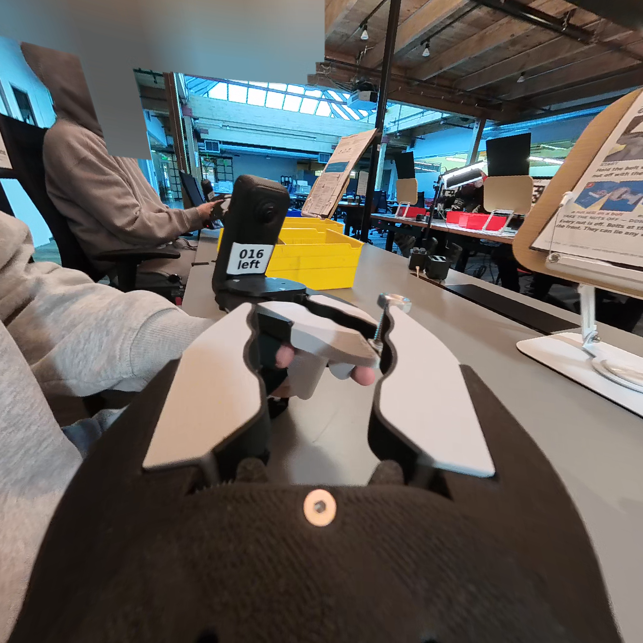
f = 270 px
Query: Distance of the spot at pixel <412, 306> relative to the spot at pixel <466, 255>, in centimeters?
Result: about 223.0 centimeters
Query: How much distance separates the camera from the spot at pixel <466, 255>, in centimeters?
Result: about 239.3 centimeters
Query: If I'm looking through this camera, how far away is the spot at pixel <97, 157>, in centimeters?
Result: about 78.0 centimeters
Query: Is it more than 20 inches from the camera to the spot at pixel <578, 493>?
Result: no
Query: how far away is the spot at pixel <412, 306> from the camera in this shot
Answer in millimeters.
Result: about 539 millimeters
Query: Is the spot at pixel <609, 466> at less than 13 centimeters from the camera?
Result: no
